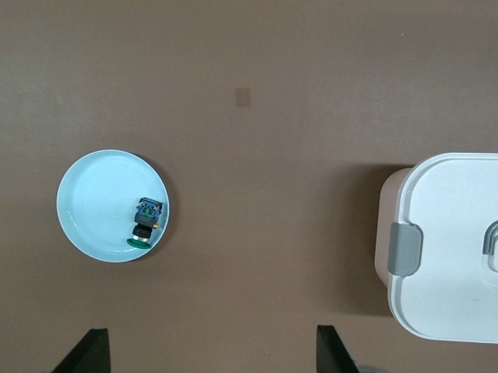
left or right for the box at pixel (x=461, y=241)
Right.
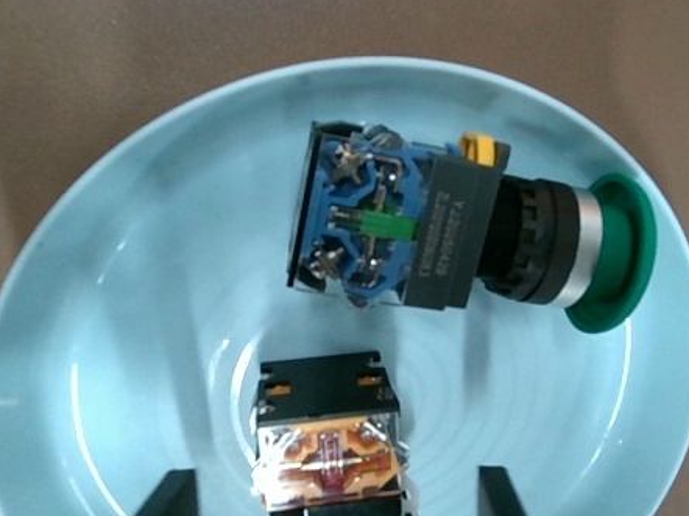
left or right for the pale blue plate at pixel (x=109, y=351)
Left.
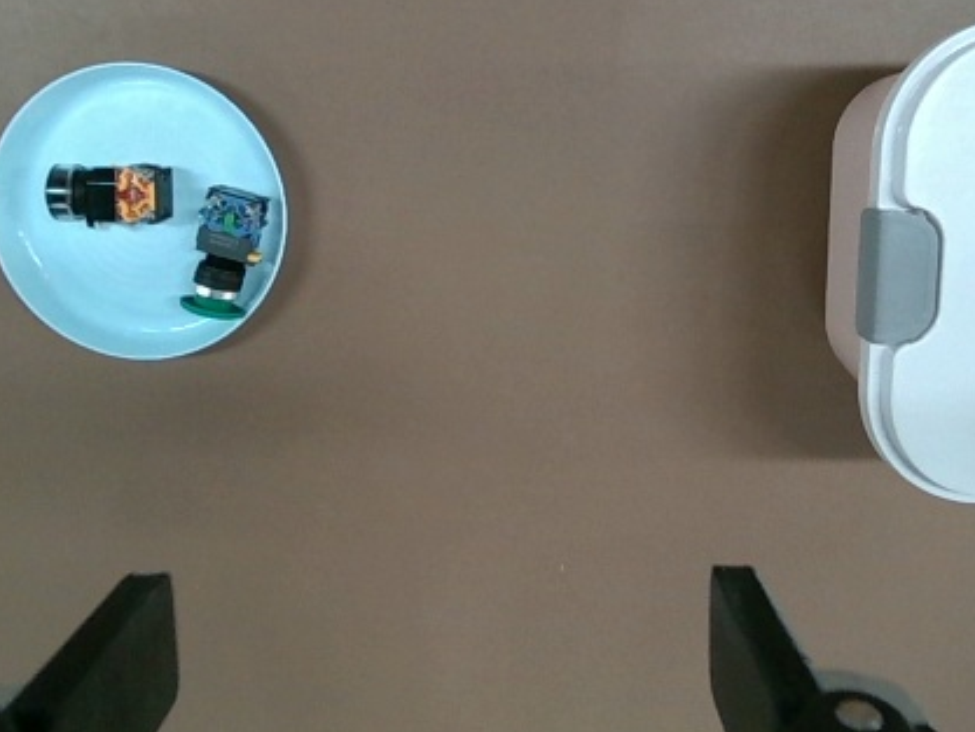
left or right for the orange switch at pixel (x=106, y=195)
Left.
